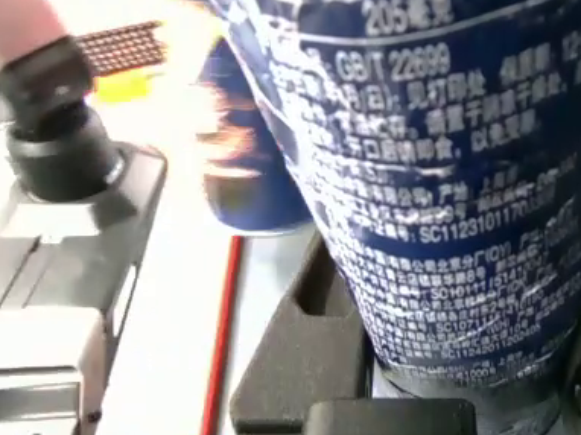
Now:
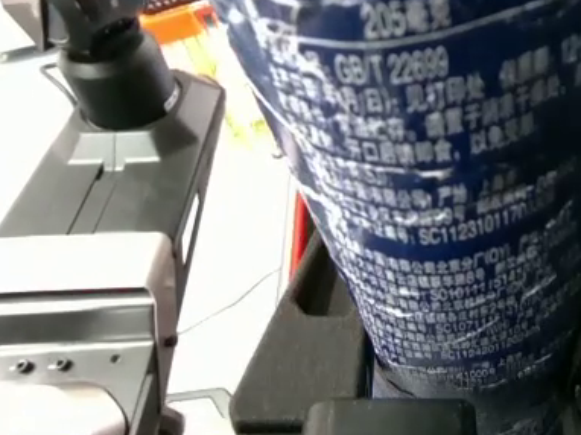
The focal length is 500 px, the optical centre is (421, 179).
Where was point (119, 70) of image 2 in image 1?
[62, 148]
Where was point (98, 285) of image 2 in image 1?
[23, 362]
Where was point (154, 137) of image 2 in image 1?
[93, 210]
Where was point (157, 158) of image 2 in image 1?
[95, 231]
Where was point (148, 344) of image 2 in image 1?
[71, 421]
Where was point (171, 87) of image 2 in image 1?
[113, 162]
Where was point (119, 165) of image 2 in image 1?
[55, 238]
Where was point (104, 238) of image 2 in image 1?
[34, 313]
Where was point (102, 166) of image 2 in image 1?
[38, 239]
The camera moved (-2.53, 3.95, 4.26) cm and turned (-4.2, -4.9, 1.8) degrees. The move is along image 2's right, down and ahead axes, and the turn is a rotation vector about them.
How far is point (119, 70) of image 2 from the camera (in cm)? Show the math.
Same point in image 1: (62, 148)
Lens distortion: small
With the camera's turn undone = (62, 148) rotated by (4.2, 4.9, -1.8) degrees = (120, 124)
Disparity in y = 124 - 70 = 54 px
Pixels from centre = 124 - 179 = -55 px
Depth = (focal length × move down - pixels from centre × move ahead) / disparity = (500 × 3.95 - (-55) × 4.26) / 54 = (1975 - (-234.3)) / 54 = 2209.3 / 54 = 40.9 cm
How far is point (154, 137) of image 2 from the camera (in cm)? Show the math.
Same point in image 1: (93, 210)
Lens distortion: small
With the camera's turn undone = (93, 210) rotated by (4.2, 4.9, -1.8) degrees = (152, 182)
Disparity in y = 182 - 137 = 45 px
Pixels from centre = 182 - 179 = 3 px
Depth = (focal length × move down - pixels from centre × move ahead) / disparity = (500 × 3.95 - 3 × 4.26) / 45 = (1975 - 12.78) / 45 = 1962.22 / 45 = 43.6 cm
